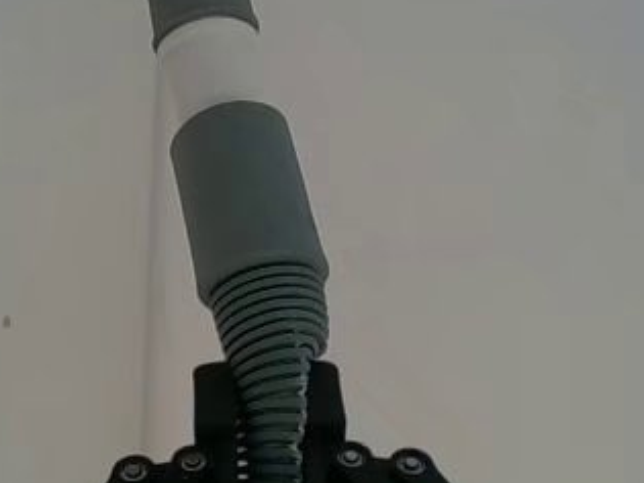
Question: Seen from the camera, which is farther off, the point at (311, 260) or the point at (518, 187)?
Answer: the point at (518, 187)

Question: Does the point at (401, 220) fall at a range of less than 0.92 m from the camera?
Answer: yes

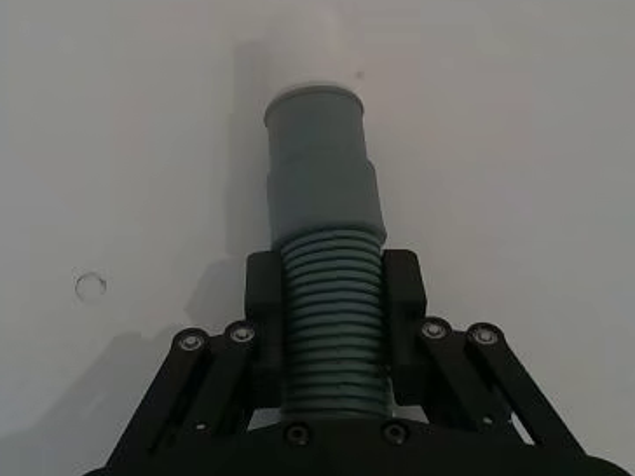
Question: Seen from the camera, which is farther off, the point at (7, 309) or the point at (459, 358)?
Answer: the point at (7, 309)

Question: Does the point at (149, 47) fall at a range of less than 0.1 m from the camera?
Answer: no

